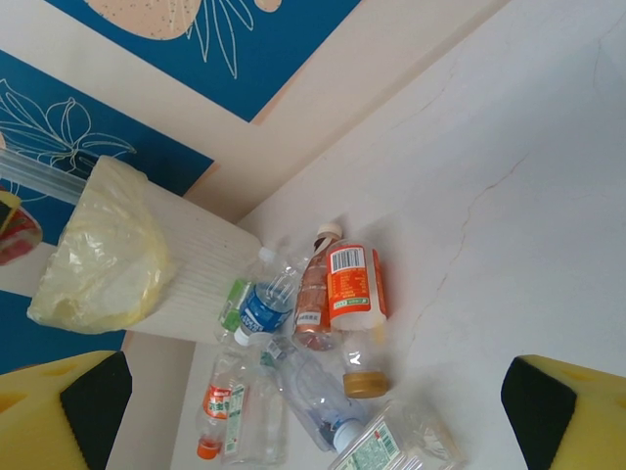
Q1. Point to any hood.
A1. No hood in view, so I can't say.

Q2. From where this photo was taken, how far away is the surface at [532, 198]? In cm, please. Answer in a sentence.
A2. It's about 32.7 centimeters away.

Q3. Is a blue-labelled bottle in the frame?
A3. yep

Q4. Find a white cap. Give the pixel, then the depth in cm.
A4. [331, 230], 50.4 centimeters

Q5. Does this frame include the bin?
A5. yep

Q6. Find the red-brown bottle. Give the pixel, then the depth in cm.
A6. [311, 294], 43.6 centimeters

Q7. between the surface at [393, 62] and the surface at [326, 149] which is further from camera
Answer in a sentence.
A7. The surface at [326, 149] is farther.

